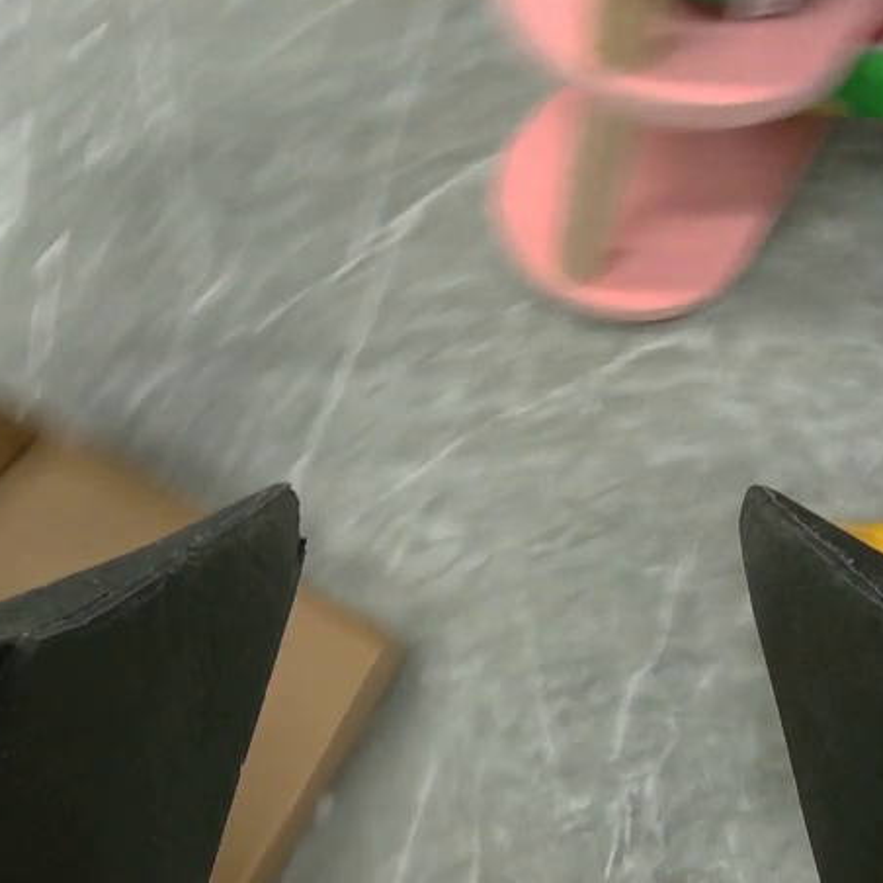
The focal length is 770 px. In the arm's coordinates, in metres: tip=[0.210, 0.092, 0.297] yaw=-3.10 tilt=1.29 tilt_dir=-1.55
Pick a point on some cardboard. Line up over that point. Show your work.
Cardboard: at (12, 506)
Spot straight below the gripper: (512, 658)
Gap right in the image ~ -0.284 m
Gap up in the image ~ 0.078 m
Image right, in the arm's axes = (cos(yaw), sin(yaw)) = (cos(-3.10), sin(-3.10)) = (-0.999, -0.042)
Image up, in the arm's axes = (-sin(yaw), cos(yaw)) = (0.042, -0.999)
Move = gap right * image right + gap up * image up = -0.284 * (-0.999, -0.042) + 0.078 * (0.042, -0.999) = (0.287, -0.066) m
Target = tip + move = (0.210, 0.092) + (0.287, -0.066) = (0.497, 0.026) m
Length of the move = sqrt(0.287**2 + (-0.066)**2) = 0.294 m
Lined up before the move (within 0.02 m)? 0.294 >= 0.02, so no
